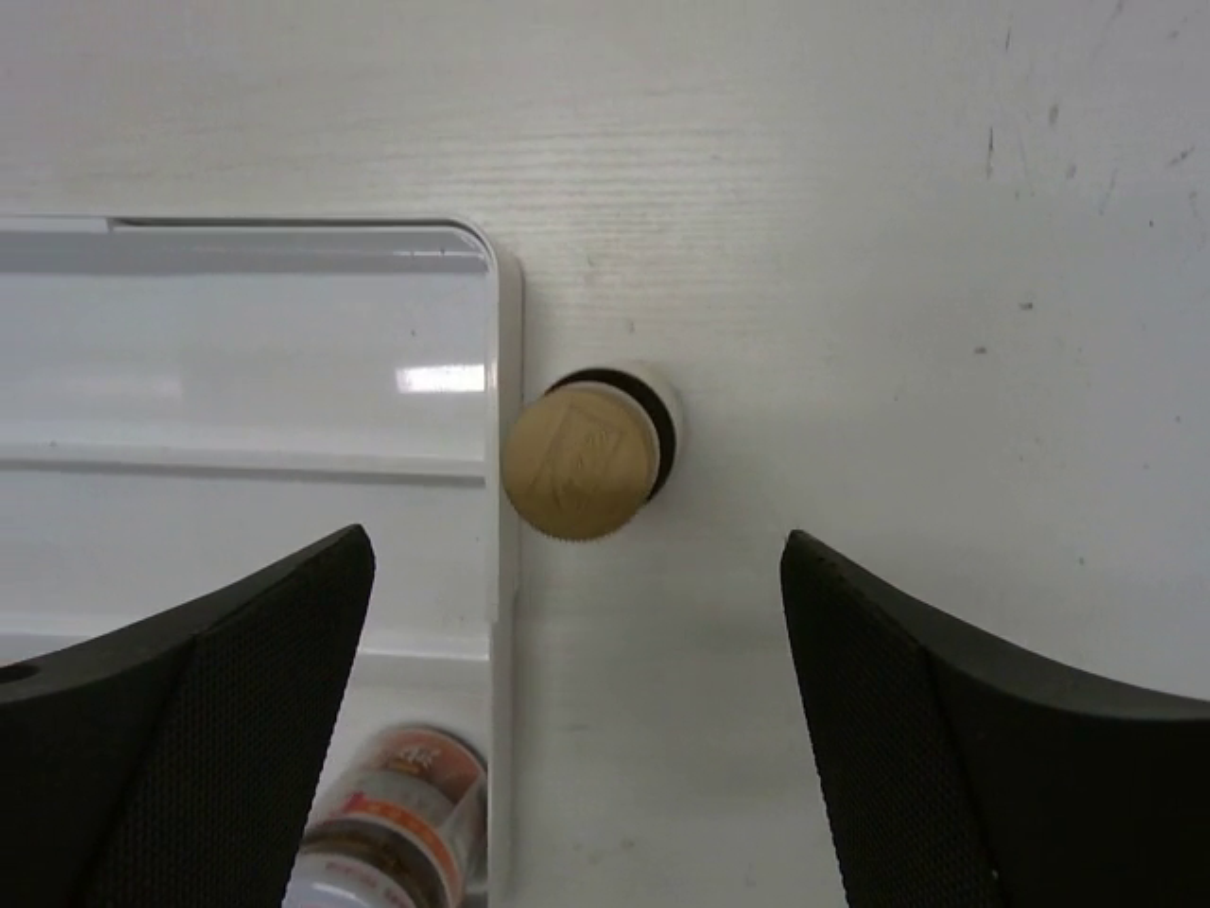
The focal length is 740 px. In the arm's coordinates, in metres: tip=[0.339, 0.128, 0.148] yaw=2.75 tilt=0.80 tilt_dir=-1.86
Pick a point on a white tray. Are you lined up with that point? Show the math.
White tray: at (229, 392)
Going straight down, the gripper lands at: (624, 478)
Gap right in the image ≈ -0.154 m
Gap up in the image ≈ 0.030 m
Image right, in the arm's axes = (cos(yaw), sin(yaw)) = (cos(2.75), sin(2.75)) = (-0.924, 0.382)
Image up, in the arm's axes = (-sin(yaw), cos(yaw)) = (-0.382, -0.924)
Move = gap right · image right + gap up · image up = -0.154 · (-0.924, 0.382) + 0.030 · (-0.382, -0.924) = (0.131, -0.087) m
Goal = tip + move = (0.339, 0.128) + (0.131, -0.087) = (0.470, 0.041) m
Length of the move = √(0.131² + (-0.087)²) = 0.157 m
Lined up (within 0.02 m)? 0.157 ≥ 0.02, so no
